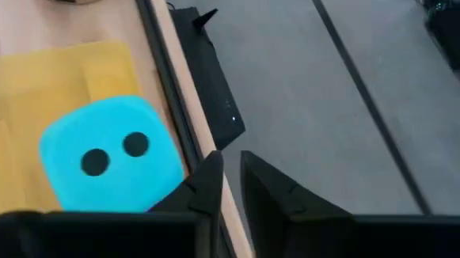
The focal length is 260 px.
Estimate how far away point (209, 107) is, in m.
0.74
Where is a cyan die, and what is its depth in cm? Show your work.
Position in the image: (108, 163)
Opposite edges: (52, 187), (168, 134)
Apparent size = sqrt((168 - 52)**2 + (187 - 134)**2) = 128 px
True size ~ 7.8 cm
Distance from the camera = focal length * true size / apparent size = 260 * 7.8 / 128 = 15.8 cm
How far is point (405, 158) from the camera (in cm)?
155.5
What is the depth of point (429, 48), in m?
1.95
